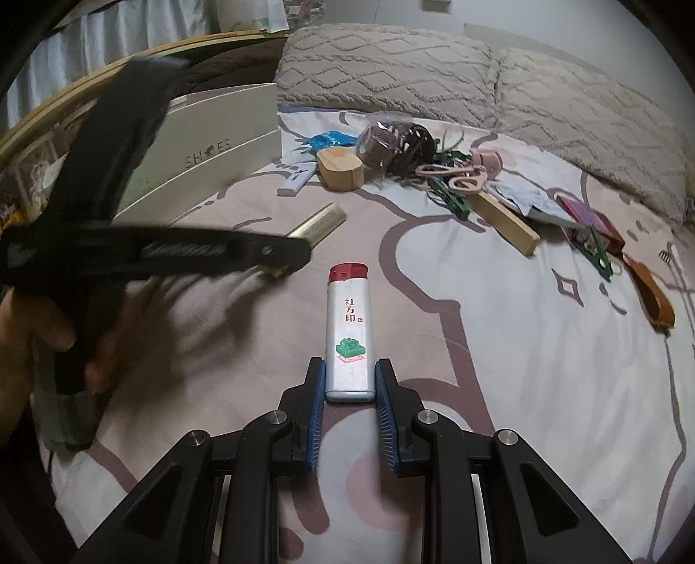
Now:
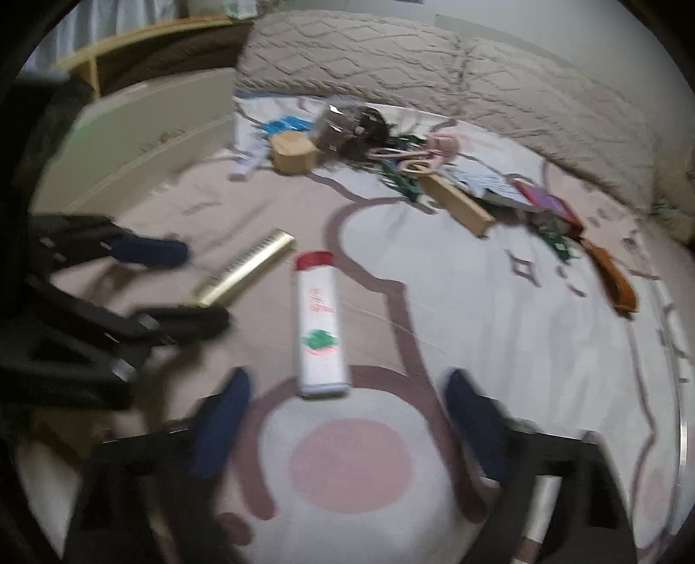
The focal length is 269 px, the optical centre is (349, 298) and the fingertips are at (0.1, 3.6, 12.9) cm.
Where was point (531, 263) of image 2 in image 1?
[575, 281]
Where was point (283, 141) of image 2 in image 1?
[330, 157]
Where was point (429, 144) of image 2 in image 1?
[473, 160]
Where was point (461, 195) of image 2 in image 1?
[509, 212]
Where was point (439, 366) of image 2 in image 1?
[491, 385]
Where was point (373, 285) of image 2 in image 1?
[429, 305]
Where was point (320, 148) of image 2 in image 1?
[367, 164]
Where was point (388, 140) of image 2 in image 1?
[433, 156]
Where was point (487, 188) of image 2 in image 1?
[533, 206]
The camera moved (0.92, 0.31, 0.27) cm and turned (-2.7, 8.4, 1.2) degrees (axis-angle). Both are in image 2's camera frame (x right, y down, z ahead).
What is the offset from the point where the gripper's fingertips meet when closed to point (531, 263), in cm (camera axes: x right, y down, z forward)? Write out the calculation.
In image 1: (575, 281)
Lens distortion: too large to triangulate
Depth ≈ 17.2 cm
Right of the camera ≈ 14.0 cm
Down from the camera ≈ -2.8 cm
Offset = (right, down, depth) − fingertips = (14.0, -2.8, 17.2) − (0.1, 3.6, 12.9) = (13.9, -6.4, 4.3) cm
Would the fingertips close on that exact spot? no
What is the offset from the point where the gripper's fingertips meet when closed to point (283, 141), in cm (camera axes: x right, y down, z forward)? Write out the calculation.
In image 1: (330, 157)
Lens distortion: too large to triangulate
Depth ≈ 24.5 cm
Right of the camera ≈ -7.1 cm
Down from the camera ≈ -16.8 cm
Offset = (right, down, depth) − fingertips = (-7.1, -16.8, 24.5) − (0.1, 3.6, 12.9) = (-7.2, -20.4, 11.6) cm
Would the fingertips close on that exact spot? no
